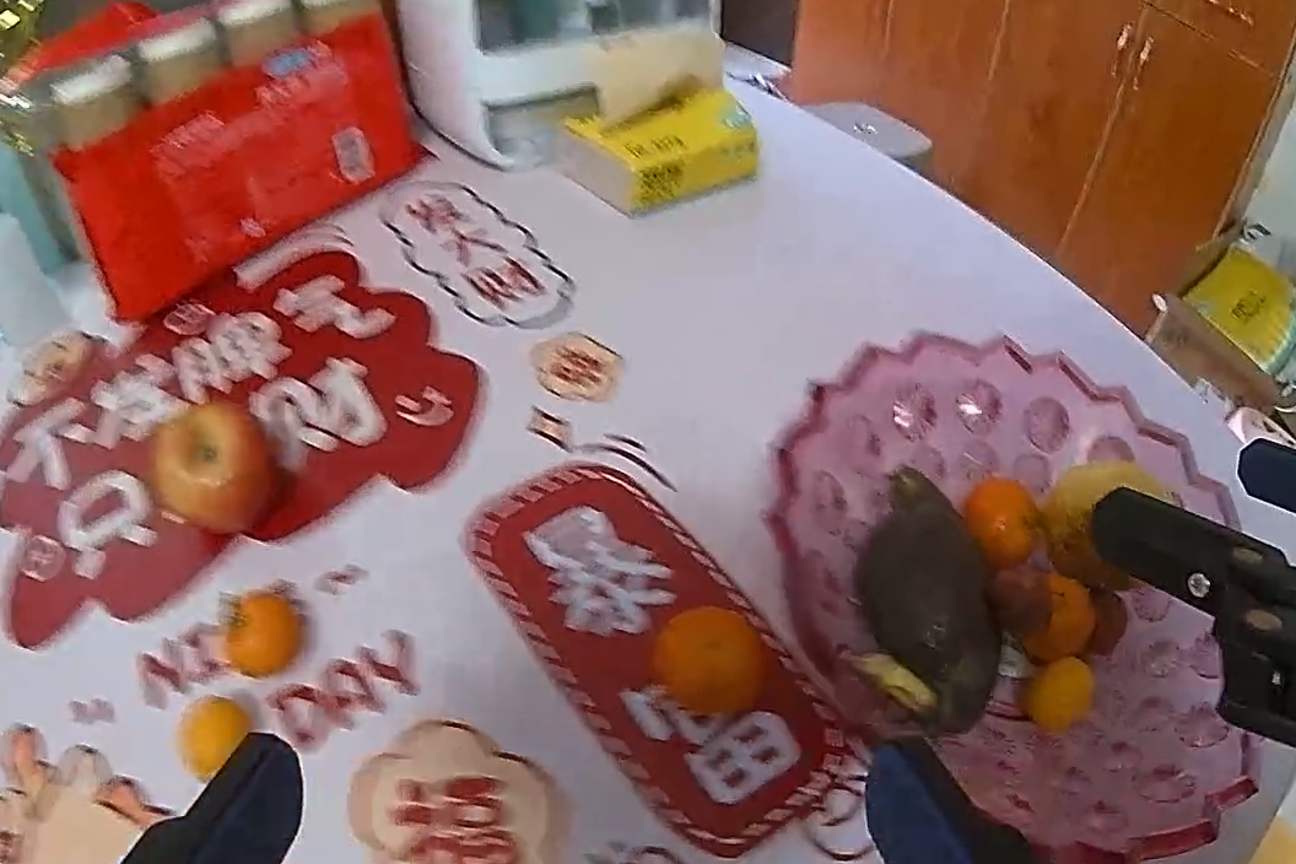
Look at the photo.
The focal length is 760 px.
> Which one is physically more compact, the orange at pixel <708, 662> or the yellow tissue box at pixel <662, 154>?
orange
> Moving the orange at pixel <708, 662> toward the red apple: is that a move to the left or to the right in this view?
left
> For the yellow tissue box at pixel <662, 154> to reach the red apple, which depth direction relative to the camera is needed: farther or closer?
closer
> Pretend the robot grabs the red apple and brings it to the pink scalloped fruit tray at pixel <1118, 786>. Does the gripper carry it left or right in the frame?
right
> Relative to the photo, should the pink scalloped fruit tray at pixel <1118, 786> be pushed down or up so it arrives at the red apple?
up
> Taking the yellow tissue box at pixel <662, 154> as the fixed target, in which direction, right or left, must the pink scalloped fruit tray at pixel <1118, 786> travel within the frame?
left
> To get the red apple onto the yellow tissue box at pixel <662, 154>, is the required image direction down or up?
up
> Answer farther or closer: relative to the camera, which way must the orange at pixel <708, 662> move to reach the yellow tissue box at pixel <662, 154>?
farther
